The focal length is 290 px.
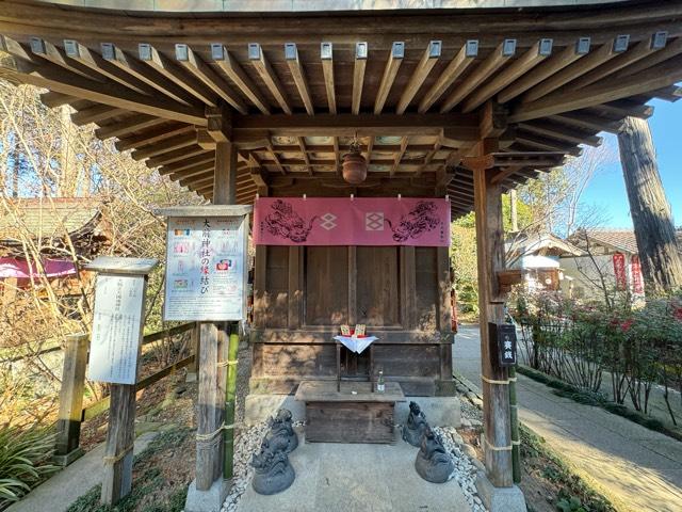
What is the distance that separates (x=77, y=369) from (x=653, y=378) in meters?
7.01

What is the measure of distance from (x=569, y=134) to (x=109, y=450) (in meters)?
4.94

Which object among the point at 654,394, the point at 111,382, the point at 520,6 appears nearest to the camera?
the point at 520,6

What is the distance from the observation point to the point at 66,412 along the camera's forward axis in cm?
296

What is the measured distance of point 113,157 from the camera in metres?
5.40

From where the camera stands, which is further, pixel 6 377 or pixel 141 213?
pixel 141 213

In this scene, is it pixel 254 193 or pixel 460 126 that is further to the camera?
pixel 254 193

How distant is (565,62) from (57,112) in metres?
7.15

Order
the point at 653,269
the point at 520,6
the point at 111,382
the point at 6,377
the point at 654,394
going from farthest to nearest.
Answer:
the point at 653,269
the point at 654,394
the point at 6,377
the point at 111,382
the point at 520,6

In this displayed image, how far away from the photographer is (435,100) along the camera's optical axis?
2398 millimetres

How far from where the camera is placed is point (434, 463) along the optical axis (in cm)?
269

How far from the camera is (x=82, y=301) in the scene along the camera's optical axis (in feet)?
14.3

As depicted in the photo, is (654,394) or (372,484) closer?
(372,484)

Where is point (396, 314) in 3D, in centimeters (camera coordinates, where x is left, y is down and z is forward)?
(-77, 80, 401)

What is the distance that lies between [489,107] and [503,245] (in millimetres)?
1212

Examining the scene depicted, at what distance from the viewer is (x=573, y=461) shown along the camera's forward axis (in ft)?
10.0

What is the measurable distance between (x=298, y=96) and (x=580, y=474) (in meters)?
4.31

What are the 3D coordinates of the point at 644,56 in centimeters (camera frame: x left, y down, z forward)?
(-186, -123, 179)

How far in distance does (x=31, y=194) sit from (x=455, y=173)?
627 cm

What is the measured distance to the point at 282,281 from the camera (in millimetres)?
4078

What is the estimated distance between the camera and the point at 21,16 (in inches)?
67.4

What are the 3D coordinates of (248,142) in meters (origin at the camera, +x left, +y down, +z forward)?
(0.85, -1.04, 2.69)

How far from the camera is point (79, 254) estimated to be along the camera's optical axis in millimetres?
4910
